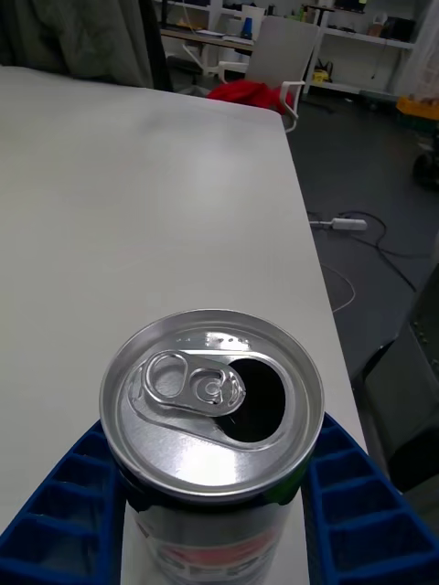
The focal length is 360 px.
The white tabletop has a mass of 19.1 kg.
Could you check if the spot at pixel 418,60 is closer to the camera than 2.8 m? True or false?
False.
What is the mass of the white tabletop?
19.1 kg
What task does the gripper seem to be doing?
It seems to be grasping a drink can at a white table, either to pick it up or set it down.
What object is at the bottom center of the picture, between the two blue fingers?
It is an opened metal drink can.
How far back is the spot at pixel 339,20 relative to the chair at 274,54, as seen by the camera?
2.29 m.
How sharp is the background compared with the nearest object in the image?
The background looks softer and less detailed than the nearest object.
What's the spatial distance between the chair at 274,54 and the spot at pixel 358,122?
2.47 m.
